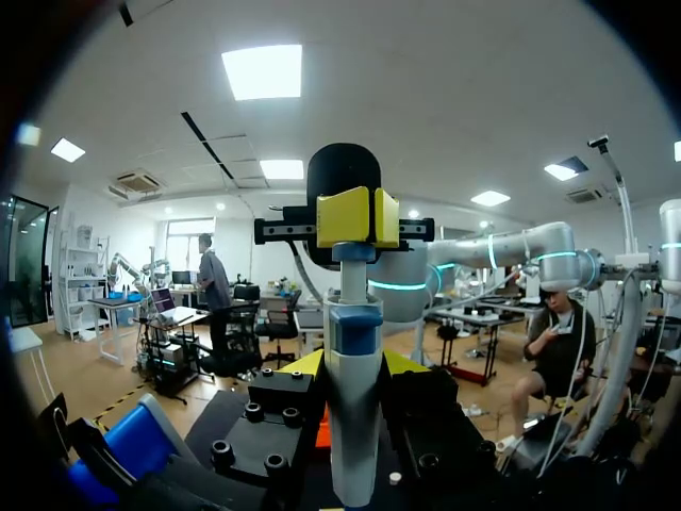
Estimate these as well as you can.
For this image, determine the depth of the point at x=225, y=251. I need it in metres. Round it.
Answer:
About 4.78 metres from the camera.
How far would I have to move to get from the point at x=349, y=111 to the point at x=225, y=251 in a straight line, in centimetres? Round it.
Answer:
They're about 439 centimetres apart.
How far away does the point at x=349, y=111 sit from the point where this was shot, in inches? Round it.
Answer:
Roughly 69 inches.
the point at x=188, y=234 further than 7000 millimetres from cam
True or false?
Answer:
False
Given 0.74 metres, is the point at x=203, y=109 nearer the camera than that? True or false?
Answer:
False
